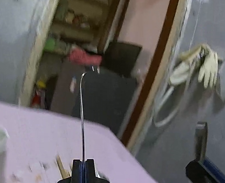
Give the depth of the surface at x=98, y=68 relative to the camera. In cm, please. approximately 164.6 centimetres
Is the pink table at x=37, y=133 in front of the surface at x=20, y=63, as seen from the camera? yes
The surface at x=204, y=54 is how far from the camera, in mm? approximately 861 millimetres
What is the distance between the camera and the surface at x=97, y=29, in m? approximately 2.082 metres
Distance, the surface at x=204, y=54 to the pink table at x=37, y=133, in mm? approximately 901 millimetres
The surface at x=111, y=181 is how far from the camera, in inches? approximately 13.1 inches
